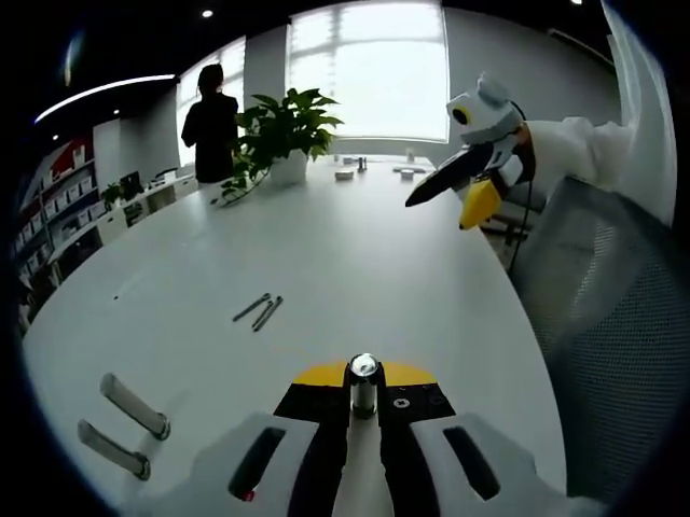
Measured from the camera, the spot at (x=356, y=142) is 212.5 centimeters away.
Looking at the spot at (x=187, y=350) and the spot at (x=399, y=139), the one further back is the spot at (x=399, y=139).
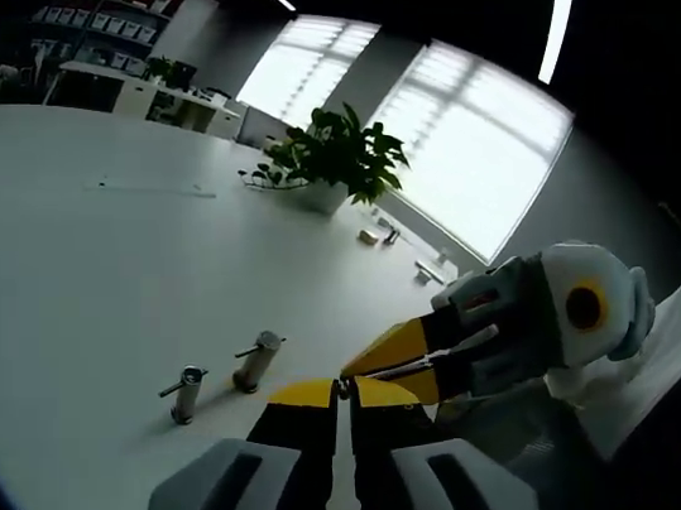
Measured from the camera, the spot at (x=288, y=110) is 306.5 centimeters away.
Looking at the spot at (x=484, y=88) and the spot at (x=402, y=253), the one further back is the spot at (x=484, y=88).
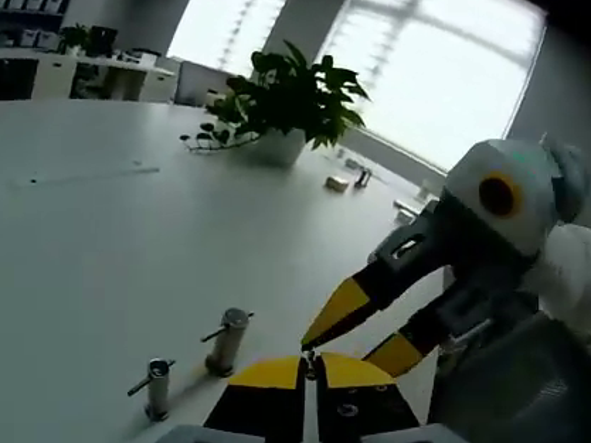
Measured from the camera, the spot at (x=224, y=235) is 42.4 centimeters away.
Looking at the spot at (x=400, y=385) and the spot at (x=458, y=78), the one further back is the spot at (x=458, y=78).
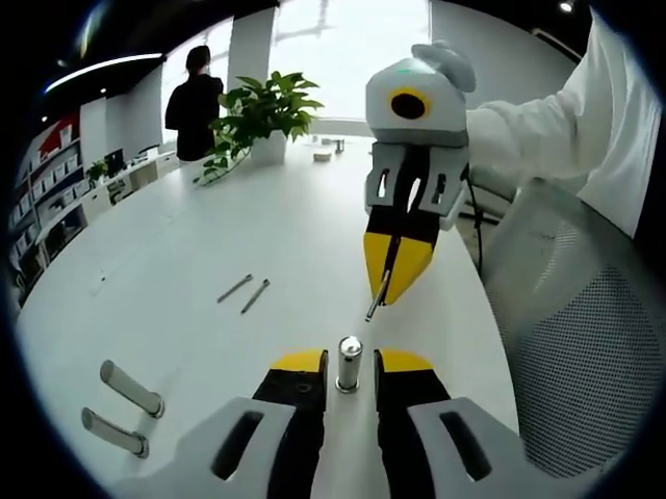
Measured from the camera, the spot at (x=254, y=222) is 35.4 centimeters away.
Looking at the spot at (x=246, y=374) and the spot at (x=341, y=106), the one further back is the spot at (x=341, y=106).
